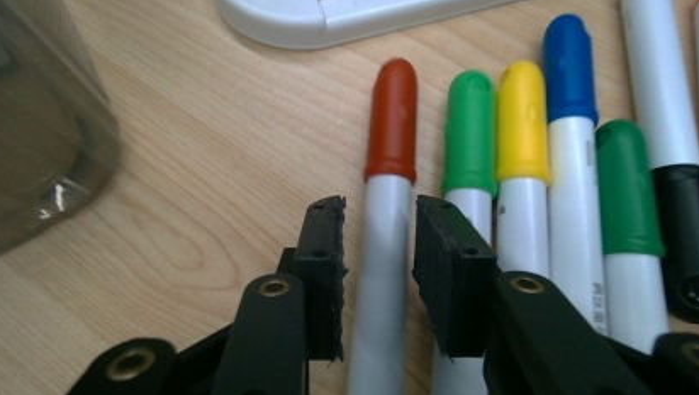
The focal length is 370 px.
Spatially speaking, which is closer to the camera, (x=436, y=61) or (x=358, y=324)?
(x=358, y=324)

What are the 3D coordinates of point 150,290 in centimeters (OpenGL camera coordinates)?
(-6.4, -3.0, -11.8)

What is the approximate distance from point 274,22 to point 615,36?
0.139 metres

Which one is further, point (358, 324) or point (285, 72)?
point (285, 72)

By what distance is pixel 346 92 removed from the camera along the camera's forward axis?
0.142 m

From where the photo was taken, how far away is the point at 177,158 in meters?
0.133

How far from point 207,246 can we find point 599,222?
126 millimetres

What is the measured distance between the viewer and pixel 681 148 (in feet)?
0.390

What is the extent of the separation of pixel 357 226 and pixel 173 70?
96mm

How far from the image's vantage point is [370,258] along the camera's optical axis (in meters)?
0.093

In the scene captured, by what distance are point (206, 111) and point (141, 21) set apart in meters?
0.054

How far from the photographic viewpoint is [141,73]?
14.5cm

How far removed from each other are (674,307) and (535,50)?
0.340 feet

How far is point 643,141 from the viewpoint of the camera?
0.122 metres

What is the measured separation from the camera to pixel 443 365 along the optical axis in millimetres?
84

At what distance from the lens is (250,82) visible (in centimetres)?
14.4

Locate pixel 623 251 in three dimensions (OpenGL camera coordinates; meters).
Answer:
(0.081, -0.016, -0.109)

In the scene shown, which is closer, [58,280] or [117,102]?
[58,280]

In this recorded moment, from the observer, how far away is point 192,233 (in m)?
0.124

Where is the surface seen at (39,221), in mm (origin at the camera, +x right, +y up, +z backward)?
(-105, -8, -123)

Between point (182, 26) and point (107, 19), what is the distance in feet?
0.106
